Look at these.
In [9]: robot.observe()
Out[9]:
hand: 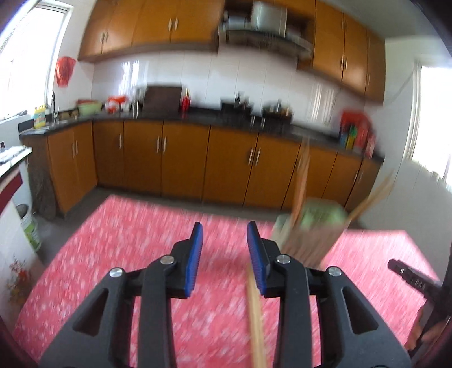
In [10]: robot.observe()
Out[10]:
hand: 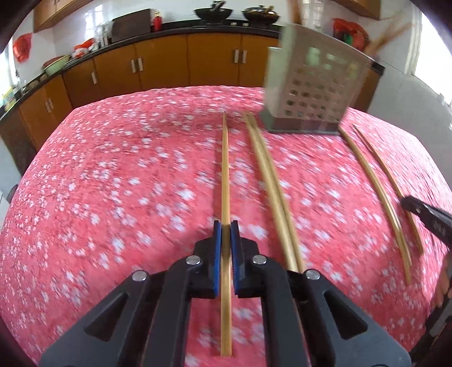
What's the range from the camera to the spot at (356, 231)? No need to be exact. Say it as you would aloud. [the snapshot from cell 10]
thirteen centimetres
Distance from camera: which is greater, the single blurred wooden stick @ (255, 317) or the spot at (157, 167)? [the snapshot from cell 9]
the spot at (157, 167)
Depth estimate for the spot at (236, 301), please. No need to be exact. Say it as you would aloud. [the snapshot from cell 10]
ten centimetres
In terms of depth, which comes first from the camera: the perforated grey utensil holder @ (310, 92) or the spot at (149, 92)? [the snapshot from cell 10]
the perforated grey utensil holder @ (310, 92)
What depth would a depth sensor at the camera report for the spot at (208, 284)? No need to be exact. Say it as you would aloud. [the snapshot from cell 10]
six centimetres
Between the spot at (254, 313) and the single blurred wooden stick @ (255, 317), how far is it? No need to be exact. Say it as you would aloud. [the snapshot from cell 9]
one centimetre
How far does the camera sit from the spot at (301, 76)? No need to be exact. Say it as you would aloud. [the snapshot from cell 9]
one hundred fifty-seven centimetres
